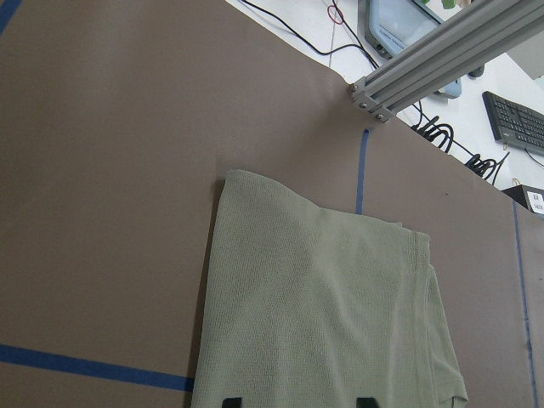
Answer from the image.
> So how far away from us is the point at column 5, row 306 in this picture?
The estimated depth of the point at column 5, row 306 from the camera is 25.8 centimeters.
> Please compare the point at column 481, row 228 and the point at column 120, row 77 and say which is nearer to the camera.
Of the point at column 481, row 228 and the point at column 120, row 77, nearest the camera position is the point at column 120, row 77.
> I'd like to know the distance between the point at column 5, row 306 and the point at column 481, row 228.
The direct distance between the point at column 5, row 306 and the point at column 481, row 228 works out to 65.3 centimeters.
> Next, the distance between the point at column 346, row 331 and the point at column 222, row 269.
Going straight from the point at column 346, row 331 to the point at column 222, row 269 covers 15.8 centimeters.
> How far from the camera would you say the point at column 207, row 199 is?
The estimated depth of the point at column 207, row 199 from the camera is 37.0 centimeters.
